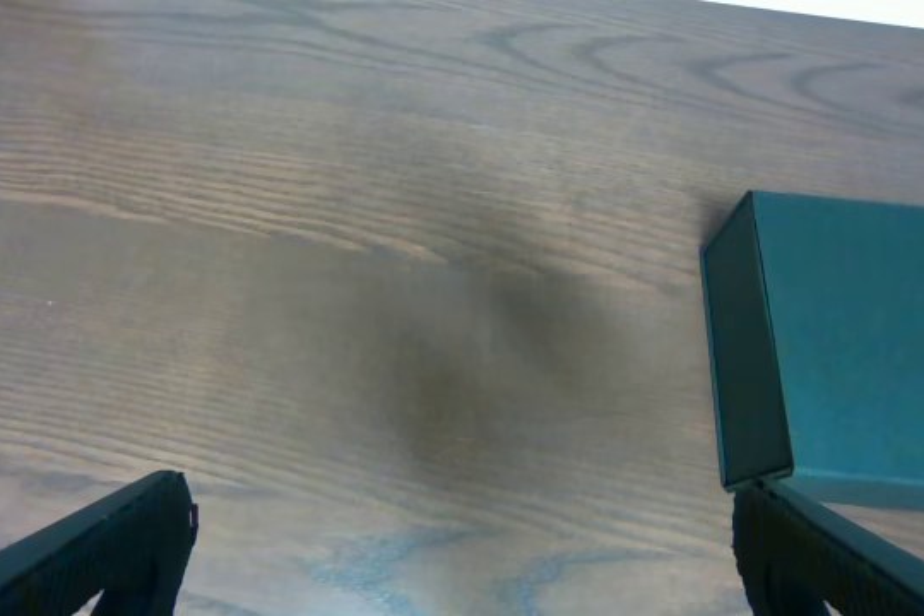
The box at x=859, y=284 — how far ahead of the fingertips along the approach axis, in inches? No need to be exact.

9 inches

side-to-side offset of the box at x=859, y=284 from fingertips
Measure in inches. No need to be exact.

Right by 9 inches

